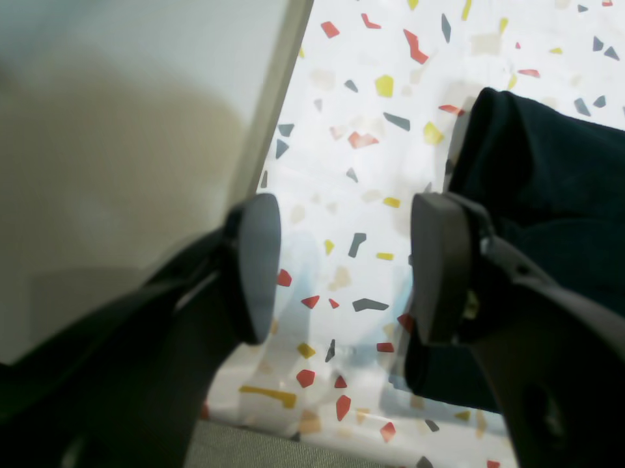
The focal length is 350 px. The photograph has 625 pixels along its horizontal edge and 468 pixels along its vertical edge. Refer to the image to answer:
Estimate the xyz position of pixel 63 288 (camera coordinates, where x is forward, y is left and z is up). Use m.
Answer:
(0.195, 0.126, -0.028)

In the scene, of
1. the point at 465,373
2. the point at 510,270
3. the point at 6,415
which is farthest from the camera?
the point at 465,373

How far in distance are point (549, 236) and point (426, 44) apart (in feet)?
0.412

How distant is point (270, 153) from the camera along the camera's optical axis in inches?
7.39

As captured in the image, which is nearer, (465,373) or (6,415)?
(6,415)

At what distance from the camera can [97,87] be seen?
0.193m

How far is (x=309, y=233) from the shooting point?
0.194 meters

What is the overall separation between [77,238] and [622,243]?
294 mm

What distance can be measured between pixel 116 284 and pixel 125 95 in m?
0.097

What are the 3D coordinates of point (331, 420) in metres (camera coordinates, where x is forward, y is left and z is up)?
(0.189, -0.011, -0.101)

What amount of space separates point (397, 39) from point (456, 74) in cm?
3.8

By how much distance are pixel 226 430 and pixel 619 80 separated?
296 millimetres

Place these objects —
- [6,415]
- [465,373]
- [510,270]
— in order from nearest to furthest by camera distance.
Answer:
[6,415] < [510,270] < [465,373]

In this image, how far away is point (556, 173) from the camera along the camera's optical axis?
0.178 meters

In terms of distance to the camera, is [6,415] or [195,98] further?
[195,98]

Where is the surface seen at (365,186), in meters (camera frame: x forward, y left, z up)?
(0.194, -0.030, 0.026)

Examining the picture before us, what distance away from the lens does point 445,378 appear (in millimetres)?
184

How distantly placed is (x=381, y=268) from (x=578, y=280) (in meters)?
0.109

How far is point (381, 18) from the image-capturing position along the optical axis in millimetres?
189

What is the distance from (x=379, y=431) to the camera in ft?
0.622

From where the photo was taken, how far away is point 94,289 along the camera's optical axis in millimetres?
195

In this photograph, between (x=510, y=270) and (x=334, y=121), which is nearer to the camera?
(x=510, y=270)

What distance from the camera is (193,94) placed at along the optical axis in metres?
0.192
